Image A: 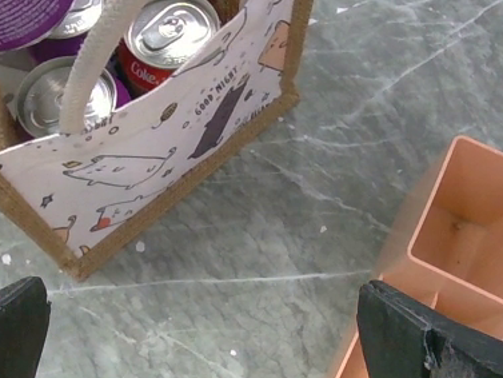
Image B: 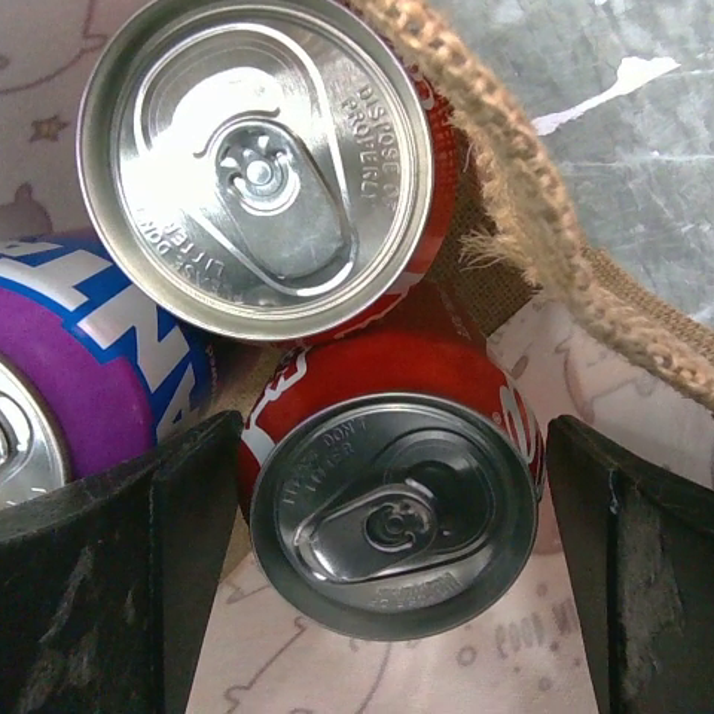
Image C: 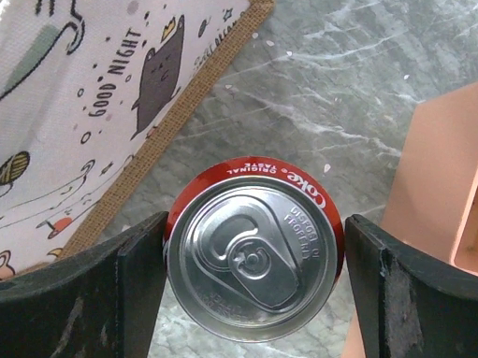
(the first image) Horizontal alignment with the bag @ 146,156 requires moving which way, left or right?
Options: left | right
left
